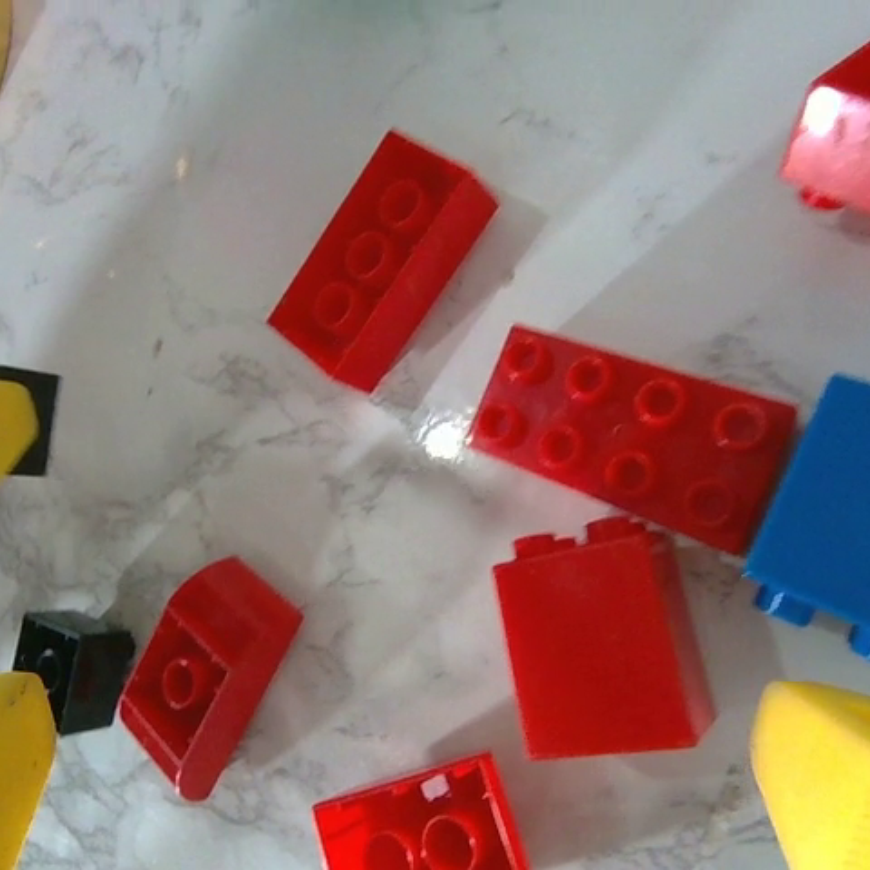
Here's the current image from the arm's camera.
Q: Would you agree or disagree that, from the camera's view, the blue lego near (867, 539) is not on the gripper's left?
A: agree
Q: Would the blue lego near (867, 539) appear on the left or right if this photo were shown unmirrored?
A: right
